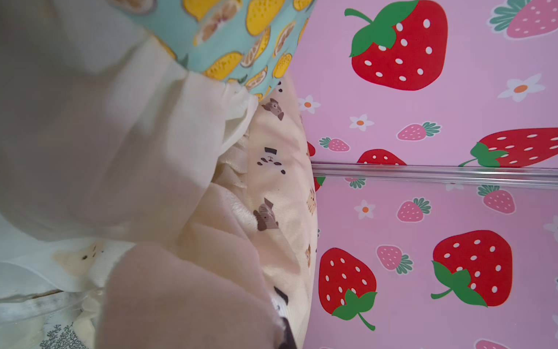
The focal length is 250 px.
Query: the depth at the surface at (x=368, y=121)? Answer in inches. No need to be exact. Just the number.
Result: 25
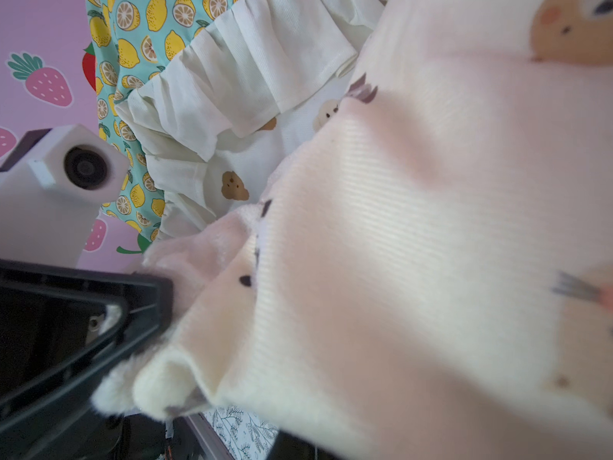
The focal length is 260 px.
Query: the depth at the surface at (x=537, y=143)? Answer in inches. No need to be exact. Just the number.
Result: 2
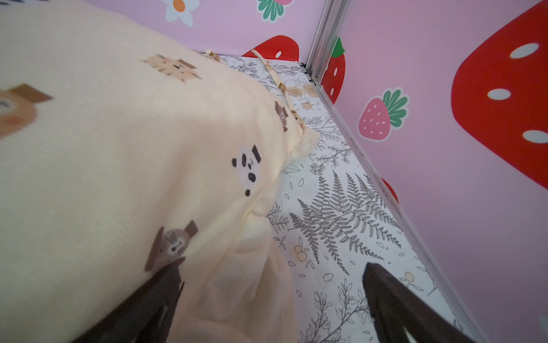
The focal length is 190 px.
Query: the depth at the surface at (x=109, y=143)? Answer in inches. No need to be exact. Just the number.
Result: 3
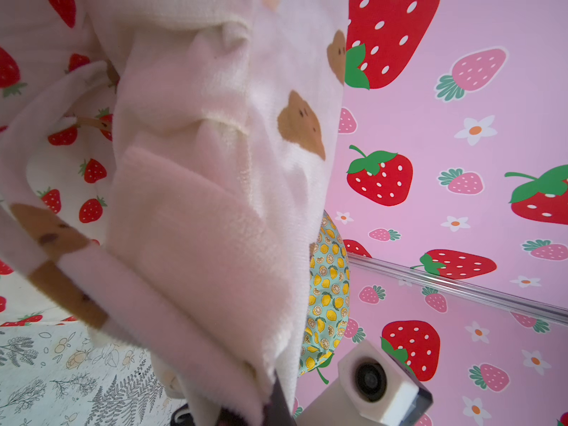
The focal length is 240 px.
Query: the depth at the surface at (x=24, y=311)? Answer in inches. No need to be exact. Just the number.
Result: 6
